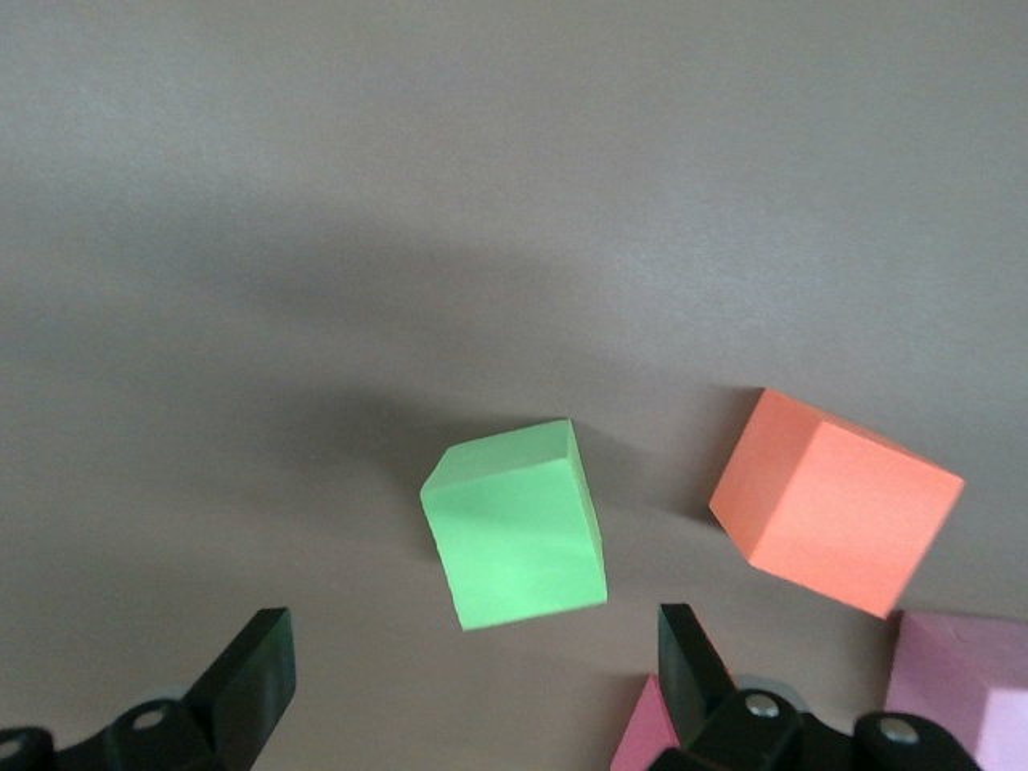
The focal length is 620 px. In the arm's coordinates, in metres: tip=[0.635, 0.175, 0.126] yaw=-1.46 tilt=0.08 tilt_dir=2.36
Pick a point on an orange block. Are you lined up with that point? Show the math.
Orange block: at (836, 500)
Spot straight below the gripper: (498, 517)
Error right in the image ≈ 0.126 m
Error up in the image ≈ 0.006 m
Image right, in the arm's axes = (cos(yaw), sin(yaw)) = (cos(-1.46), sin(-1.46)) = (0.111, -0.994)
Image up, in the arm's axes = (-sin(yaw), cos(yaw)) = (0.994, 0.111)
Move = error right × image right + error up × image up = 0.126 × (0.111, -0.994) + 0.006 × (0.994, 0.111) = (0.020, -0.125) m
Goal = tip + move = (0.635, 0.175) + (0.020, -0.125) = (0.655, 0.050) m
Distance to move = √(0.020² + (-0.125)²) = 0.127 m
Lined up (within 0.02 m)? 0.127 ≥ 0.02, so no
